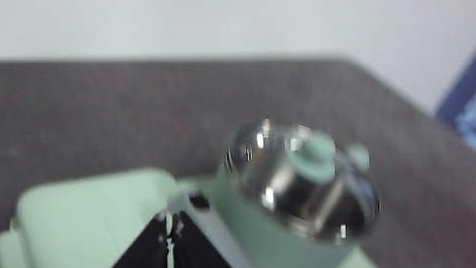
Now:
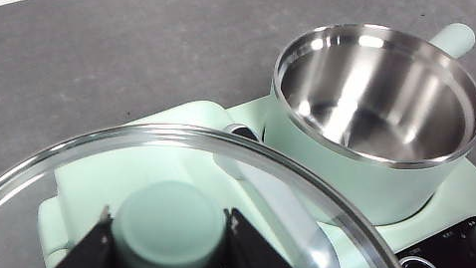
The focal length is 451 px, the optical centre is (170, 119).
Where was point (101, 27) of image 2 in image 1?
[56, 98]
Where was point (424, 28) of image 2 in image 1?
hidden
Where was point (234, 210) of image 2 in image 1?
moved
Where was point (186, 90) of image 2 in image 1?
[130, 165]
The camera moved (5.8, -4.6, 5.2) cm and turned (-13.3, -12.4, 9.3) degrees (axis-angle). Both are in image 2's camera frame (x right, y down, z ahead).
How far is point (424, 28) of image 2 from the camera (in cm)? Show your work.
Match in image 1: hidden, so can't triangulate
Depth ≈ 63.0 cm
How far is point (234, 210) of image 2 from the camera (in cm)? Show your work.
Match in image 1: it moved, so can't triangulate
Depth ≈ 12.4 cm
